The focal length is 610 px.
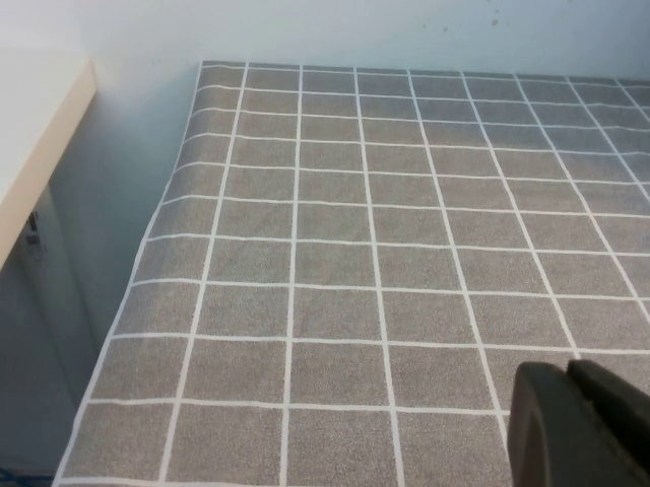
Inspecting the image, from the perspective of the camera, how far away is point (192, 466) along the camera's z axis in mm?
264

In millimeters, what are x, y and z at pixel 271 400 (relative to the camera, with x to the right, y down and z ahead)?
(-24, 71, 292)

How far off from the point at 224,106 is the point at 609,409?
0.47 metres

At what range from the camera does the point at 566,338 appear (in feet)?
1.10

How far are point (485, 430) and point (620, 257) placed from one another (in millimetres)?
174

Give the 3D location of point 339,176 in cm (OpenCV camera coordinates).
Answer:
(1.3, -5.5, 44.7)

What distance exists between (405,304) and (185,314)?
12.2cm

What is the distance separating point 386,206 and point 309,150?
8.7 cm

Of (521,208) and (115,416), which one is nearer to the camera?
(115,416)

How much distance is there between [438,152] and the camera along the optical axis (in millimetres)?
481

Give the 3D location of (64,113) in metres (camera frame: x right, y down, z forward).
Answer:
(-0.215, -0.116, 0.518)

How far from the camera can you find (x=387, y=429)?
28.3 centimetres

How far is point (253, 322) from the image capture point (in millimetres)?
330

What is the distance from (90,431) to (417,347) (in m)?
0.16

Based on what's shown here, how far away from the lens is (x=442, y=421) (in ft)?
0.95

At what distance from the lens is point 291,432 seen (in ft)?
0.92

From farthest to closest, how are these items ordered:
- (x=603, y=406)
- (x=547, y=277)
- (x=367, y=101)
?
1. (x=367, y=101)
2. (x=547, y=277)
3. (x=603, y=406)

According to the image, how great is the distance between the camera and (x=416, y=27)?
571 mm

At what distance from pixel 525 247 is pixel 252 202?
18.1 cm

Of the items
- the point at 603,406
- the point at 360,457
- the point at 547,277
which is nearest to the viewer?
the point at 603,406

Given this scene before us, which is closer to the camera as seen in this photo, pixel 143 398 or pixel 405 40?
pixel 143 398

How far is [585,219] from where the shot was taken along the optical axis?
422 millimetres

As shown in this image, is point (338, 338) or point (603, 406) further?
point (338, 338)
